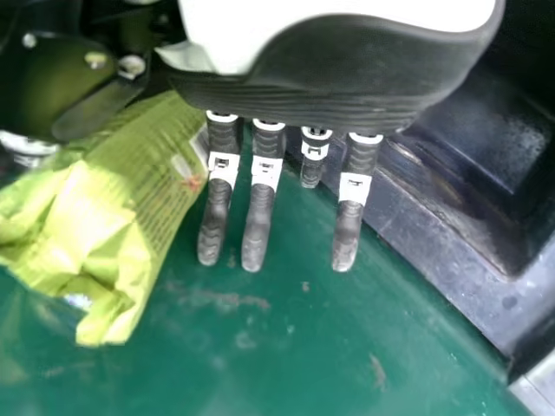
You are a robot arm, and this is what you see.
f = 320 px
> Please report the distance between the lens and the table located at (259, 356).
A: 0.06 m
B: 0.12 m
B: 0.12 m
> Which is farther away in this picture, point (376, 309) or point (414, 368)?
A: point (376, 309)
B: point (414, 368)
A: point (376, 309)
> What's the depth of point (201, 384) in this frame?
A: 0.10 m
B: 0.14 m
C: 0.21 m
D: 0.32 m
A: 0.10 m
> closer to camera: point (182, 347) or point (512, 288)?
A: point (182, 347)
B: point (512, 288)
A: point (182, 347)
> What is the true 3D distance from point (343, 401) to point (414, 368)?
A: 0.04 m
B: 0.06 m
B: 0.06 m
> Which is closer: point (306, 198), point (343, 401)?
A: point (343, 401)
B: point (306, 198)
A: point (343, 401)
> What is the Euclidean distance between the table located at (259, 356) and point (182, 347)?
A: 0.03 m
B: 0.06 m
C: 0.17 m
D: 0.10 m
A: 0.03 m
